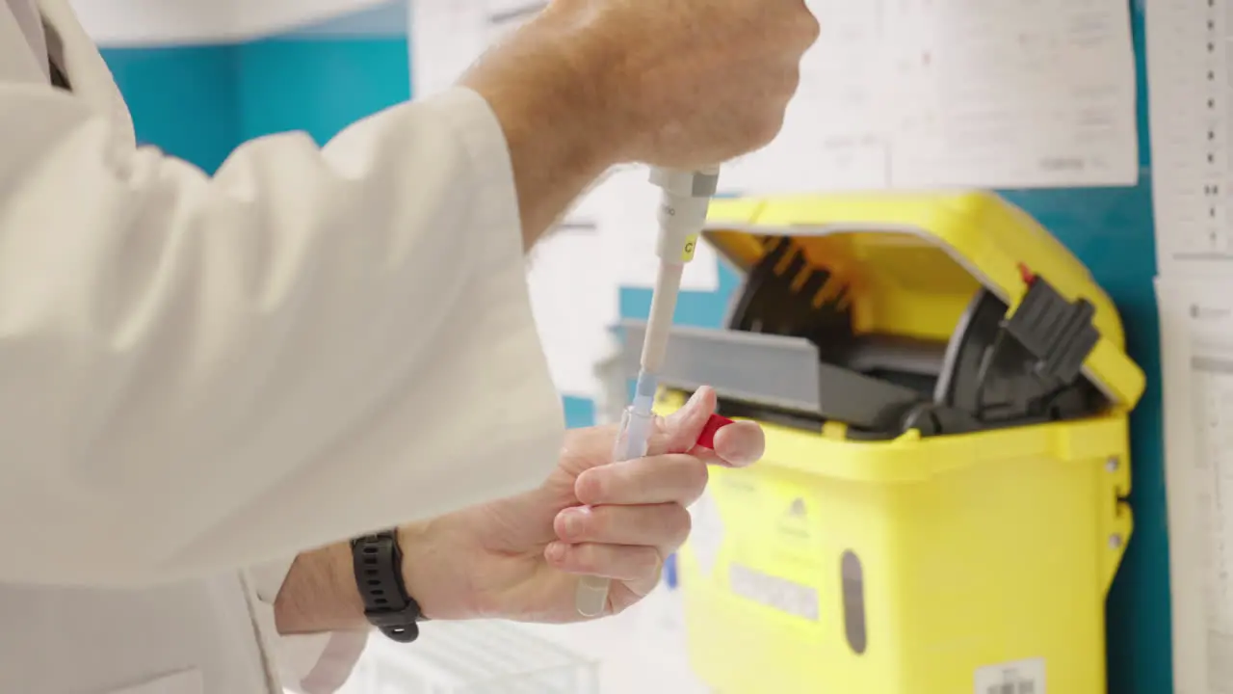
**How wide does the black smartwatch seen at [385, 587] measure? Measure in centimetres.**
Approximately 1.9 centimetres

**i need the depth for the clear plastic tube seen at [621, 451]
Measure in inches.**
Approximately 29.7 inches

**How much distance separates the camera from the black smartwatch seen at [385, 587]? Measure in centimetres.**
Approximately 81.1 centimetres

